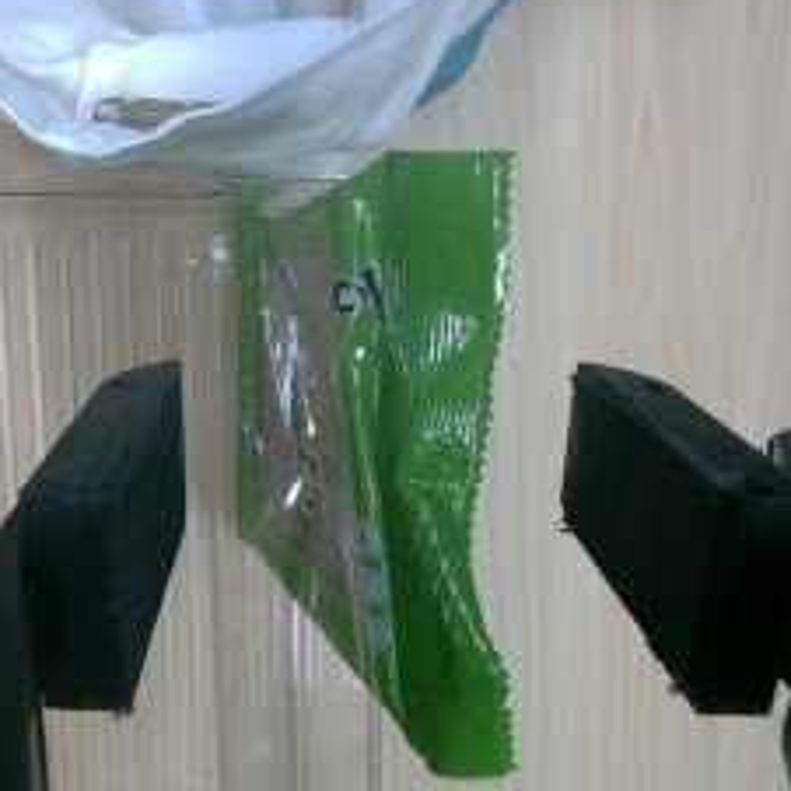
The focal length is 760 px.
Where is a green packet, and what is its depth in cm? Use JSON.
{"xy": [376, 267], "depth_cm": 14.0}
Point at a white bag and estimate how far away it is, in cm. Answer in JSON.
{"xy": [225, 61], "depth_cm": 19.3}
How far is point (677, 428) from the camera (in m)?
0.08
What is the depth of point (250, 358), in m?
0.24
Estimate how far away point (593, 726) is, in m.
0.34
